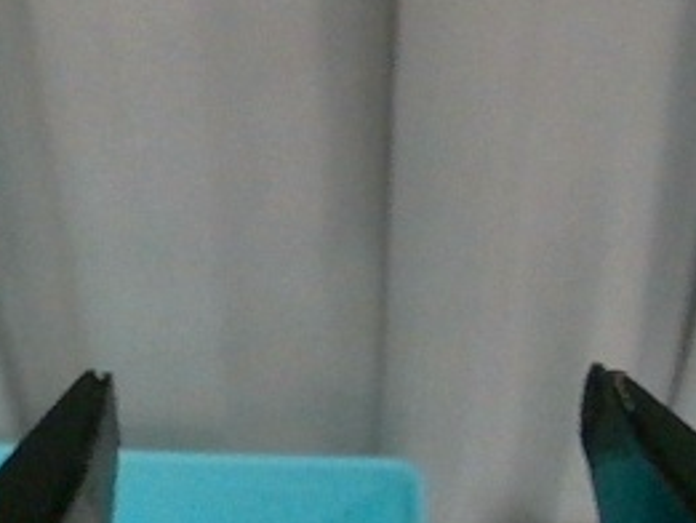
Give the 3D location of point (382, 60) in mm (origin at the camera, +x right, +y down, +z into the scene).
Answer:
(12, -71, 374)

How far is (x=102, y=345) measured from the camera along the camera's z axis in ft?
1.447

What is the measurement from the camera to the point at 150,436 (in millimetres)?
476

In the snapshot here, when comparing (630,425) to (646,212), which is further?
(646,212)

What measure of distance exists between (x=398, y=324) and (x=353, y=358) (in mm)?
32

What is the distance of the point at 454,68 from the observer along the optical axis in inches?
14.30

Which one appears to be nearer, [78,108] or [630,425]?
[630,425]

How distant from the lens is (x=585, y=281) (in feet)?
1.428

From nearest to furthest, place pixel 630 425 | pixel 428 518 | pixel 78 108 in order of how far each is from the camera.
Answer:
pixel 630 425, pixel 78 108, pixel 428 518

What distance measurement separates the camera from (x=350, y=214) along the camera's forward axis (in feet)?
1.353

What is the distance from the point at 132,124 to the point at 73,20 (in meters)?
0.045

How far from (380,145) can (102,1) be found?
11.5 cm

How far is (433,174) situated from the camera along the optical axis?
39.1cm

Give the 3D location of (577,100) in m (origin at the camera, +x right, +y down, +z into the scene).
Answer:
(0.080, -0.057, 0.379)

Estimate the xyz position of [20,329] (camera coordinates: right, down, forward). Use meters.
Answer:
(-0.140, 0.029, 0.447)

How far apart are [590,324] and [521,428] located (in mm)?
66

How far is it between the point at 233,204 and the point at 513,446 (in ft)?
0.601

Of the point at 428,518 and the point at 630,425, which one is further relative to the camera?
the point at 428,518

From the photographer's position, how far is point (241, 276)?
424 millimetres

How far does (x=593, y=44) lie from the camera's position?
0.365 m

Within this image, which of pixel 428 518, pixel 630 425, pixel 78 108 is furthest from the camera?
pixel 428 518

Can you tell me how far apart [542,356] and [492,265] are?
0.058 m

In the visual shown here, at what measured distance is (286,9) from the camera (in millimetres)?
354
